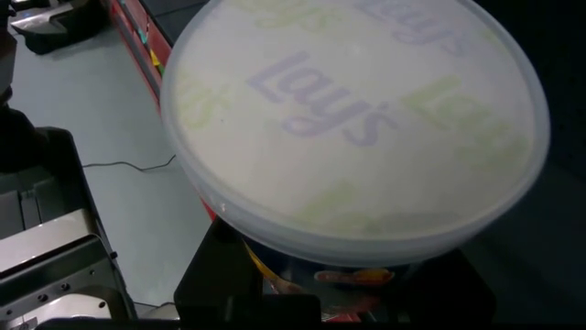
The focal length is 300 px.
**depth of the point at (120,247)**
That's 1232 mm.

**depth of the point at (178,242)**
That's 1227 mm.

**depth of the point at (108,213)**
That's 1323 mm.

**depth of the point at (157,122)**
That's 1556 mm.

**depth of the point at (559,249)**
That's 271 mm.

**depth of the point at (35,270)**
That's 390 mm.

